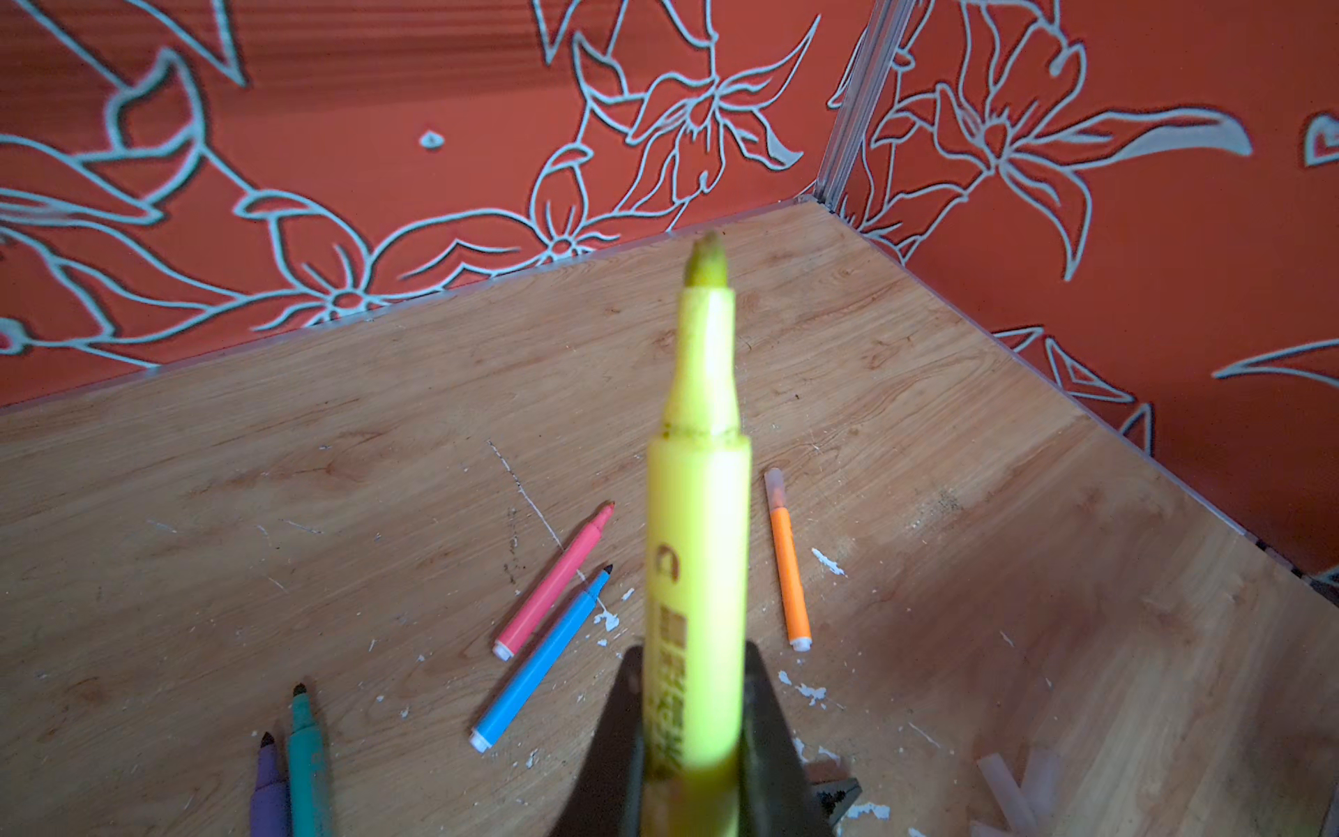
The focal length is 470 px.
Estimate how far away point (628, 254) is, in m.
0.587
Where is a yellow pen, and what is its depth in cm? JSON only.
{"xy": [699, 543], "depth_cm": 6.4}
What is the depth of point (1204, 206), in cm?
45.2
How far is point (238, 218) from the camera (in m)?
0.390
